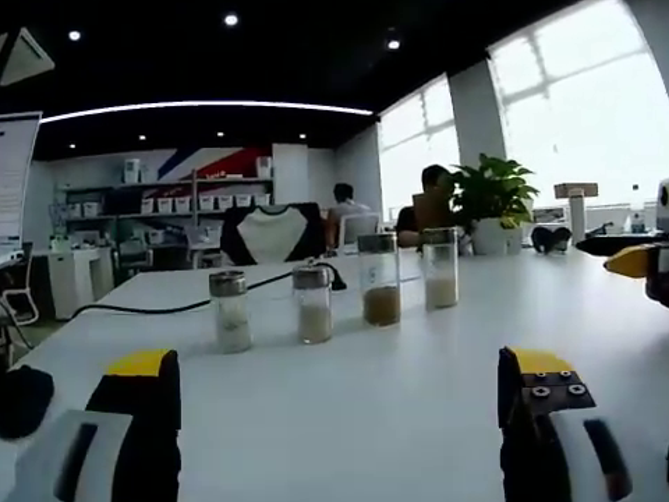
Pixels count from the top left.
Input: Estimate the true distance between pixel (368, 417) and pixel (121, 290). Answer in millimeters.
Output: 709 mm
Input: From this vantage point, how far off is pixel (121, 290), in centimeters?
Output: 60.7 cm
